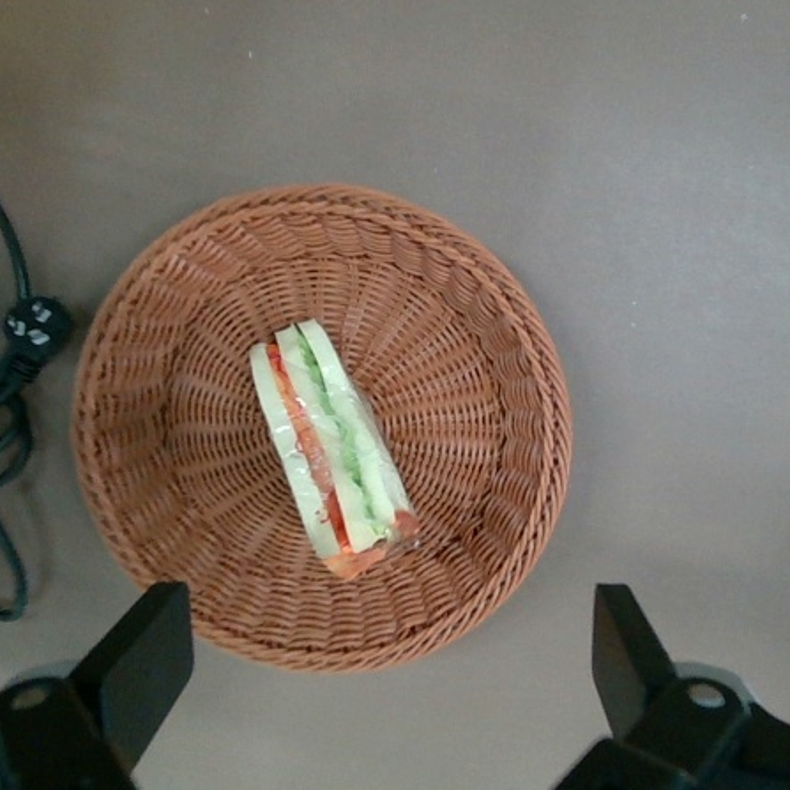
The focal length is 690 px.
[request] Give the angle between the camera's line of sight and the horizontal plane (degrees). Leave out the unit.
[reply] 78
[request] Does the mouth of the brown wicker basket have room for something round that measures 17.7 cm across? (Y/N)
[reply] Y
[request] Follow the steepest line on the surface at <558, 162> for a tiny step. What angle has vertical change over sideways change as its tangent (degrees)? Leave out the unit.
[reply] 0
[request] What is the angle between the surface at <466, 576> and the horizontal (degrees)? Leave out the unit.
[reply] 61
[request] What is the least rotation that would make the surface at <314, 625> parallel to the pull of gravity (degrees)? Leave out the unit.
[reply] 32
